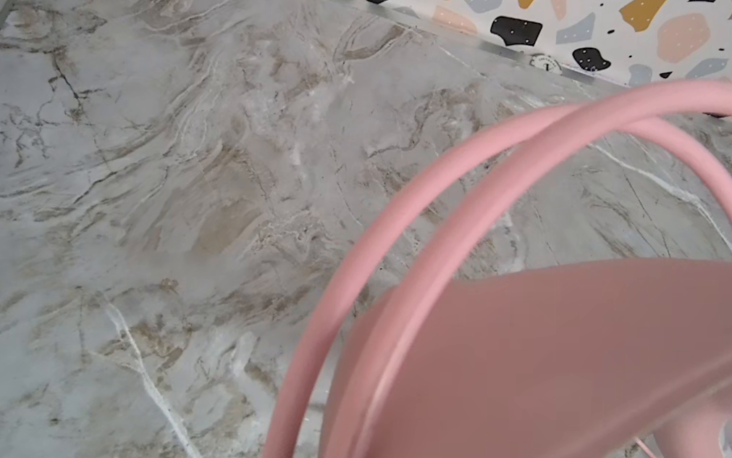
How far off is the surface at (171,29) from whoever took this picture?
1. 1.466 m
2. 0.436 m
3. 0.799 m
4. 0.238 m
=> 2.
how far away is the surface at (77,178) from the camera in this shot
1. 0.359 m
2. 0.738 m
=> 1.
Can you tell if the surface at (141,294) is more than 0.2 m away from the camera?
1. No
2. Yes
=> 2.
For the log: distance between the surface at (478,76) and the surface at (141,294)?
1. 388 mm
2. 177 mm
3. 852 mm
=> 1.
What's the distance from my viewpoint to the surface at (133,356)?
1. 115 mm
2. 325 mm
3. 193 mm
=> 2.
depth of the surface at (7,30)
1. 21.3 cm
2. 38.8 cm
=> 2.
